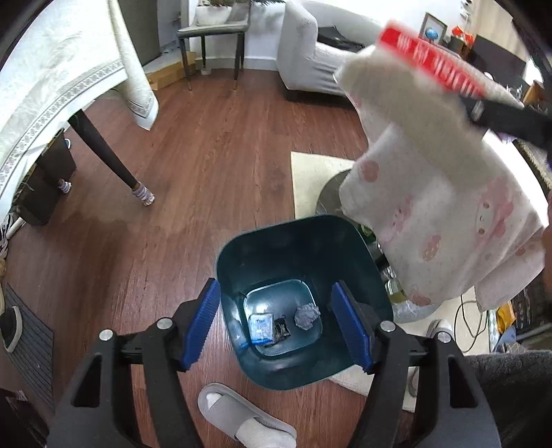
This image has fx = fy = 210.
<question>Quick one: the dark scrap at (281,329) or the surface at (145,207), which is farther out from the camera? Answer in a sentence.</question>
<answer>Of the surface at (145,207) and the dark scrap at (281,329), the camera is farther from the surface at (145,207).</answer>
<question>Let me check the distance from the surface at (228,195) to the dark teal trash bin at (238,255). Answer in a sentence.</question>
<answer>Going straight from the surface at (228,195) to the dark teal trash bin at (238,255) covers 38.2 centimetres.</answer>
<question>how much further is the surface at (191,59) than the pink-patterned sleeve at (449,214) from the cam
Answer in a sentence.</question>
<answer>The surface at (191,59) sits deeper in the scene than the pink-patterned sleeve at (449,214), by 96.9 centimetres.</answer>
<question>Order the dark teal trash bin at (238,255) and the crumpled paper ball at (307,315) by distance to the camera: which is closest? Answer in a sentence.</question>
<answer>Measured from the camera, the closer of the dark teal trash bin at (238,255) and the crumpled paper ball at (307,315) is the dark teal trash bin.</answer>
<question>Measure the straight-line distance from the surface at (345,381) to the crumpled paper ball at (307,315). Answer in a sentence.</question>
<answer>The surface at (345,381) and the crumpled paper ball at (307,315) sit about 21.0 centimetres from each other.</answer>
<question>From this vantage point, how far off is the surface at (365,255)? Answer in a sentence.</question>
<answer>The image puts the surface at (365,255) at a depth of 30.4 centimetres.</answer>
<question>Which lies at the greater depth: the blue packet at (260,327) or the surface at (220,49)? Answer in a sentence.</question>
<answer>As for the blue packet at (260,327) and the surface at (220,49), the farther away is the surface at (220,49).</answer>
